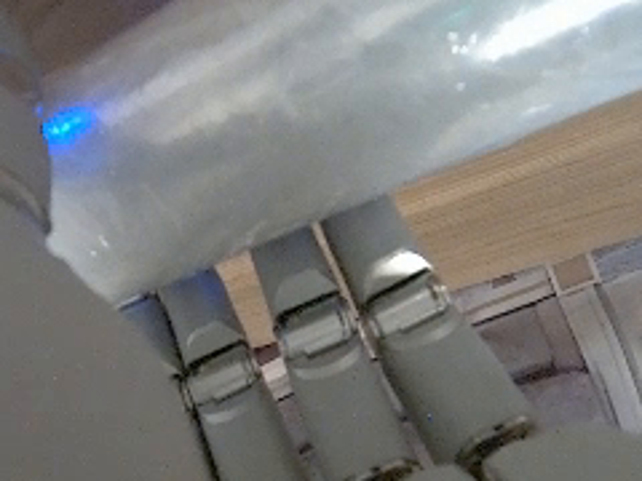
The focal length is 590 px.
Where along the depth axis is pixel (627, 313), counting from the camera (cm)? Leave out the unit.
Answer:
45.2
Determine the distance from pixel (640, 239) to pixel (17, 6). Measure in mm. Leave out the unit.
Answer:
433
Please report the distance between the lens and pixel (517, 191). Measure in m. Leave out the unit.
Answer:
0.335
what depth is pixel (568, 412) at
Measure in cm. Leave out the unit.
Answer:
43.7
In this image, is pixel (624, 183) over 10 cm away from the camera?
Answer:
Yes
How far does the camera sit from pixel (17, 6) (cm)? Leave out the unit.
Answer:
14.7
